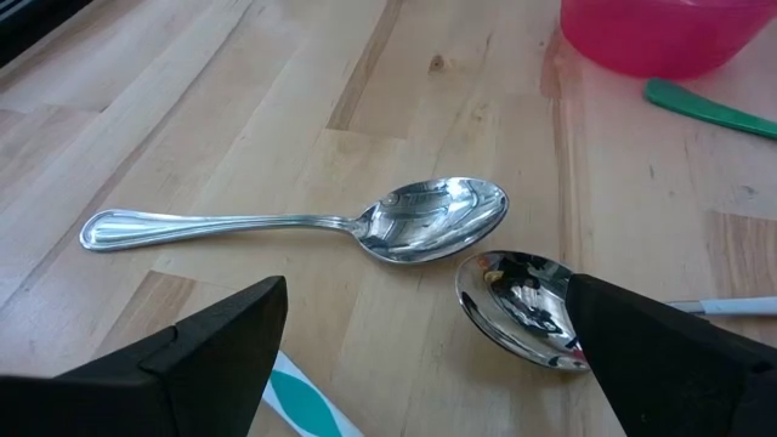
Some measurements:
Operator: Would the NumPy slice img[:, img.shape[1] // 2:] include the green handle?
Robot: Yes.
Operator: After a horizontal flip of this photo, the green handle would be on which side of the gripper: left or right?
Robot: Left.
